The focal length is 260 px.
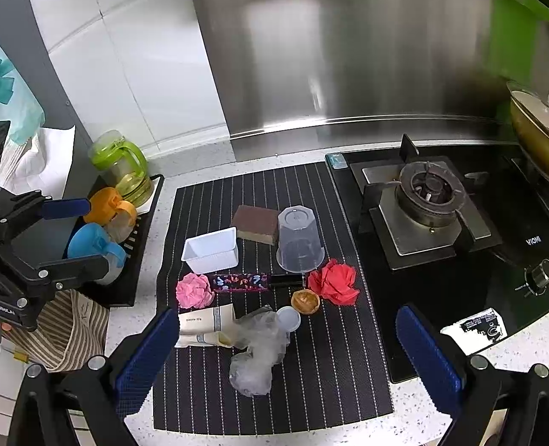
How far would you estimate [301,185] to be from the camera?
45.8 centimetres

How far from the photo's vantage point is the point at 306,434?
0.723ft

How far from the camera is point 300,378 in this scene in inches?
10.44

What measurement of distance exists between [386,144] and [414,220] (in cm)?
21.9

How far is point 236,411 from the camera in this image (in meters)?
0.248

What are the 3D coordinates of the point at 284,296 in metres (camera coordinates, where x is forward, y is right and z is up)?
(0.336, 0.013, -0.098)

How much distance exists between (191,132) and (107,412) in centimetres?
50.3

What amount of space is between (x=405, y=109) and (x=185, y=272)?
0.514 m

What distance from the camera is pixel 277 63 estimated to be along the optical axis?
1.263 ft

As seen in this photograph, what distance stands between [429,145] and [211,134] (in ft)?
1.517

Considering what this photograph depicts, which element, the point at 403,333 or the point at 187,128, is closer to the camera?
the point at 403,333

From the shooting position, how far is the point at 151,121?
44.4cm

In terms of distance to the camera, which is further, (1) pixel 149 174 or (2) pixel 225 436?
(1) pixel 149 174

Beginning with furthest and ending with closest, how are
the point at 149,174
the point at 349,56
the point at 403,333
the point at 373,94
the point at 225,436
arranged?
1. the point at 149,174
2. the point at 373,94
3. the point at 349,56
4. the point at 225,436
5. the point at 403,333

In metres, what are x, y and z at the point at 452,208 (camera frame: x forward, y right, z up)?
(0.325, 0.265, 0.025)

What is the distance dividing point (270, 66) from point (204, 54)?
0.378 ft

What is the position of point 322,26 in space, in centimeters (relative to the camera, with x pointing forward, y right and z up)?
(33.2, 7.3, 32.3)

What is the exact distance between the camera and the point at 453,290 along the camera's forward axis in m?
0.287

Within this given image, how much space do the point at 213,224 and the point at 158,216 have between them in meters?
0.127

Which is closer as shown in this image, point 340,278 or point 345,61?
point 340,278

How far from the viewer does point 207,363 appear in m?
0.290

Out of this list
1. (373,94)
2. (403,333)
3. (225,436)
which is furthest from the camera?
(373,94)

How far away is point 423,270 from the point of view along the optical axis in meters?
0.315
